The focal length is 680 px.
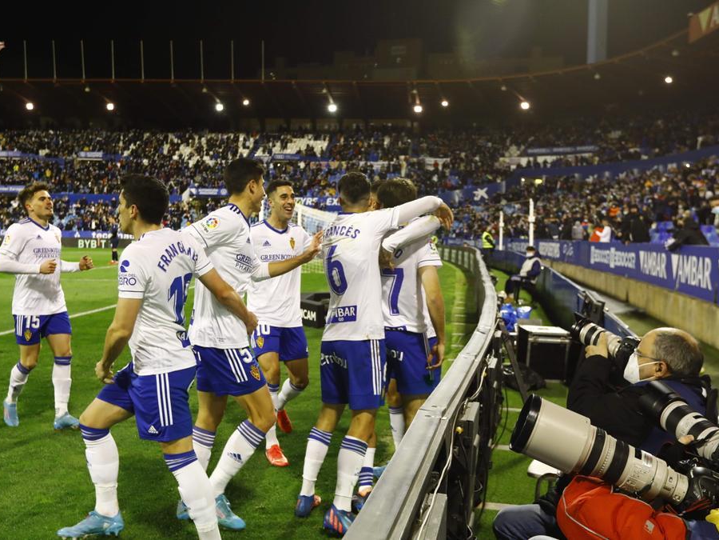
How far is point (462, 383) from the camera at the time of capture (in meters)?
3.22

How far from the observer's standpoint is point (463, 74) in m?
78.4

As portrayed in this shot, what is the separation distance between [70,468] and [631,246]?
16.2 m

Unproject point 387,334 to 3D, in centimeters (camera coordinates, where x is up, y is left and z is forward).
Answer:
(-46, -20, 479)

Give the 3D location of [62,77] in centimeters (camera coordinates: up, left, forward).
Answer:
(2130, 3280, 7623)

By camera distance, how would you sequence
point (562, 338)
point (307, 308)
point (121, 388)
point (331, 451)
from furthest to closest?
point (307, 308) > point (562, 338) > point (331, 451) > point (121, 388)

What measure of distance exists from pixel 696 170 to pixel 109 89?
46.9 m

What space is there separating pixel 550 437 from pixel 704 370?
7.84m

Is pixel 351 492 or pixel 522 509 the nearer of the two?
pixel 522 509

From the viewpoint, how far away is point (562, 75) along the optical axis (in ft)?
151

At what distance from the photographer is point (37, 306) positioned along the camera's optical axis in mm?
6269

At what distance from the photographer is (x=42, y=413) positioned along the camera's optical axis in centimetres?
681

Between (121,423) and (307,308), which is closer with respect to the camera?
(121,423)

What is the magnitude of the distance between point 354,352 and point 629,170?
120 ft

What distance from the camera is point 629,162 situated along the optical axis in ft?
122

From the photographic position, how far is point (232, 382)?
422 centimetres

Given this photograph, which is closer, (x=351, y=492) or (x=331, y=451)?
(x=351, y=492)

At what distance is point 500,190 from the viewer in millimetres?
43833

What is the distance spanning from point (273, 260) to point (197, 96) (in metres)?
56.4

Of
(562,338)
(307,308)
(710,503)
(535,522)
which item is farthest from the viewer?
(307,308)

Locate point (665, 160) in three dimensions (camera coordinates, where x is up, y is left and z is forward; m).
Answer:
(5.61, -15.71, 34.38)

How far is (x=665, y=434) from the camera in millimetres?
3232

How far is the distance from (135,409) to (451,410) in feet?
5.81
